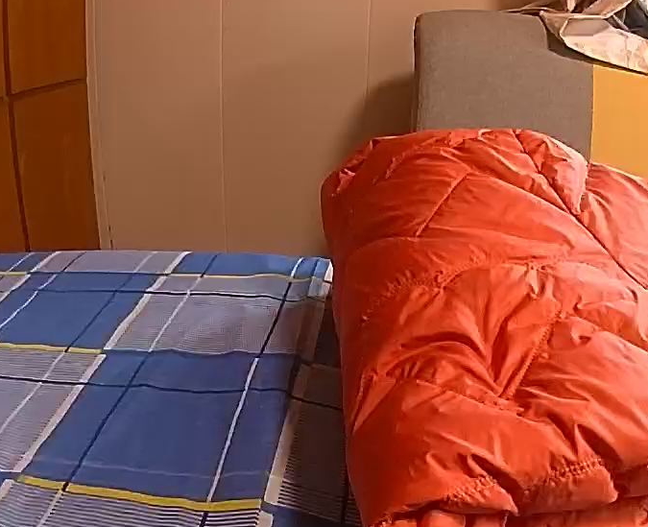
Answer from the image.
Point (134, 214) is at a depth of 169.9 cm.
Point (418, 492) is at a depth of 22.8 cm.
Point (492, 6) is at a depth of 134.9 cm.
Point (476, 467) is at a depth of 23.0 cm.
